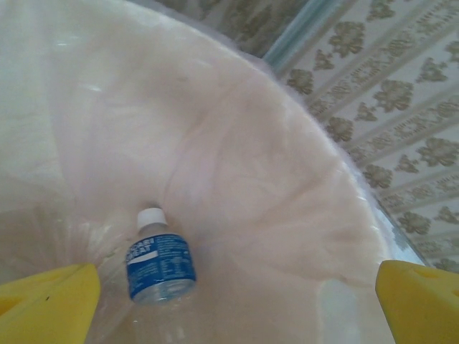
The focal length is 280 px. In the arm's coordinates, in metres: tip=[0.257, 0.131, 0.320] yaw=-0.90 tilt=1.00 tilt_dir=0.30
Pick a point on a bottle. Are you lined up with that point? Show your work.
Bottle: at (161, 275)
Where the gripper would land if lowered vertically: (120, 298)
Offset right in the picture: about 0.019 m
Offset up in the picture: about 0.016 m
Picture right, in the arm's axes = (cos(yaw), sin(yaw)) = (cos(-0.90), sin(-0.90)) = (0.622, -0.783)
Picture up, in the arm's axes = (-sin(yaw), cos(yaw)) = (0.783, 0.622)
Move = offset right * picture right + offset up * picture up = 0.019 * (0.622, -0.783) + 0.016 * (0.783, 0.622) = (0.024, -0.005) m
Target = tip + move = (0.257, 0.131) + (0.024, -0.005) = (0.281, 0.126) m
Distance to move = sqrt(0.024^2 + (-0.005)^2) = 0.025 m
Lined up (within 0.02 m)? 0.025 >= 0.02, so no
